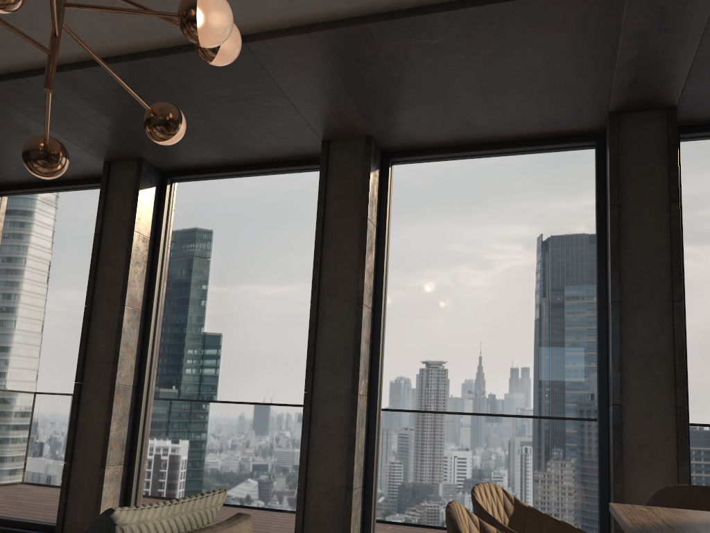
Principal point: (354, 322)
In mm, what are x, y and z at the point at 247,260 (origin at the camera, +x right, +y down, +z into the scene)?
(-840, -483, 4770)

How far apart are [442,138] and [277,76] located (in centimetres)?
126

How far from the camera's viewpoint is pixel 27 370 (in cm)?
525

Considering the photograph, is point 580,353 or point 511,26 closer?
point 511,26

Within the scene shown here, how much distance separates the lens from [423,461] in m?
4.08

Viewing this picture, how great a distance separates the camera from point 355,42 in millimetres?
3260

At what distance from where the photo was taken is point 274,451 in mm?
4418

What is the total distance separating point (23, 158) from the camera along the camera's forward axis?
2.69 metres

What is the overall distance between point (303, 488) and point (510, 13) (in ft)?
9.77

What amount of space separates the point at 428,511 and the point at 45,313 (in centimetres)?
366

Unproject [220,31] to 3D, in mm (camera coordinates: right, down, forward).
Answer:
(-466, -1004, 2115)

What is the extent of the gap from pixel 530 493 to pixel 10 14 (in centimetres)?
404

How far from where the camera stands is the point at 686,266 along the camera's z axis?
379 cm

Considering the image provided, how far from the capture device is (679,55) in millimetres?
3212

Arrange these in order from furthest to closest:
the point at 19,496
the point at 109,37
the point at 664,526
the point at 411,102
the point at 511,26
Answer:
1. the point at 19,496
2. the point at 411,102
3. the point at 109,37
4. the point at 511,26
5. the point at 664,526

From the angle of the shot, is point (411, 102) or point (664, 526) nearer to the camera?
point (664, 526)

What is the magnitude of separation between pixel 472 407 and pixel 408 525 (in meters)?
0.89

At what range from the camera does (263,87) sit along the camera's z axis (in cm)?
375

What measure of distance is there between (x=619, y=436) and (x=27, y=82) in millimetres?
4179

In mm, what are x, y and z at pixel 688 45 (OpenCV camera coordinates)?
(1701, -1414, 3126)

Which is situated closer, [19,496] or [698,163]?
[698,163]

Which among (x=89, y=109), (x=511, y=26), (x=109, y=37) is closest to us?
(x=511, y=26)

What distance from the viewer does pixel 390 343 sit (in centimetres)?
429
